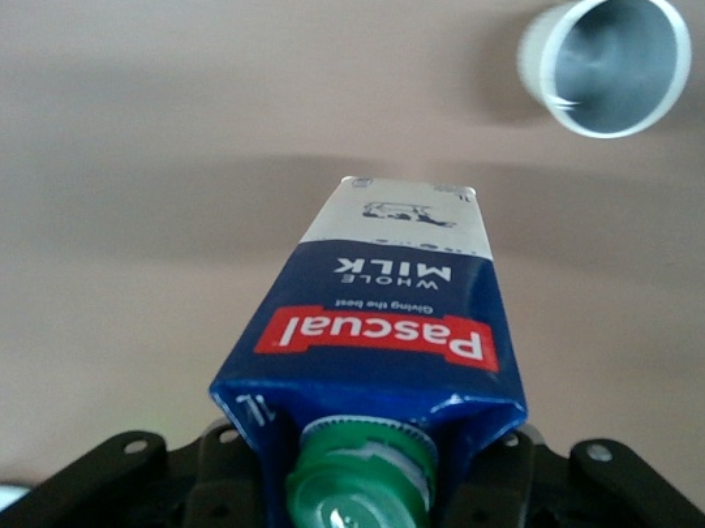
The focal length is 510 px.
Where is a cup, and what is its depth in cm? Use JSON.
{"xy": [605, 58], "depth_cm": 37.0}
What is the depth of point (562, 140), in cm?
40.2
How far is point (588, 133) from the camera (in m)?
0.30
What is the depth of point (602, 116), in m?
0.34
